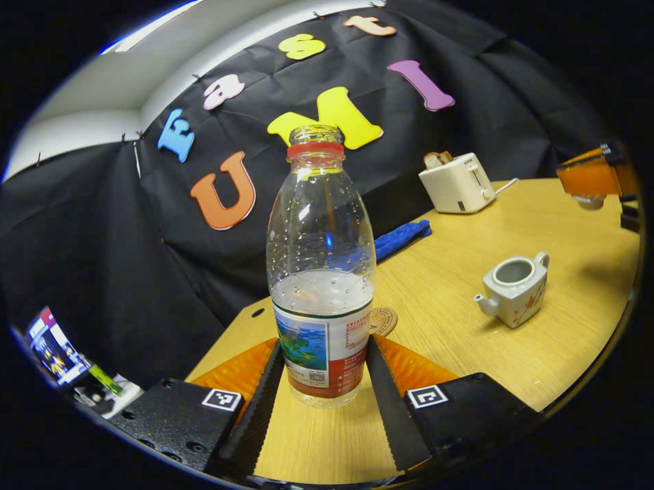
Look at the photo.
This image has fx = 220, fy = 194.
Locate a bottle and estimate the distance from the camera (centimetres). (319,271), 10.5cm
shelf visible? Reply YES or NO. NO
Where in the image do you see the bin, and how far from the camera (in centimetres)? I can't find the bin in this picture.
